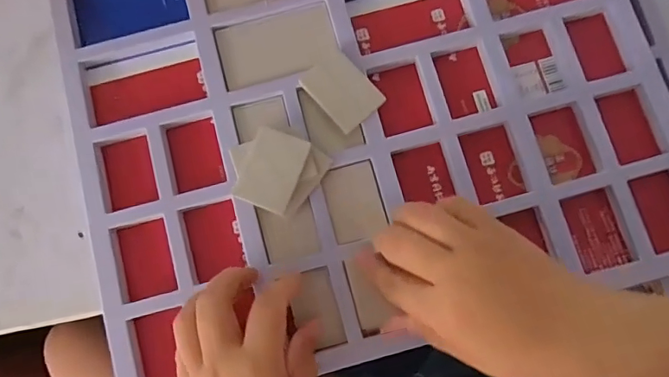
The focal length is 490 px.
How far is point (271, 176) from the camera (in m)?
0.33
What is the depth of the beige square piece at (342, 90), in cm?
35.9
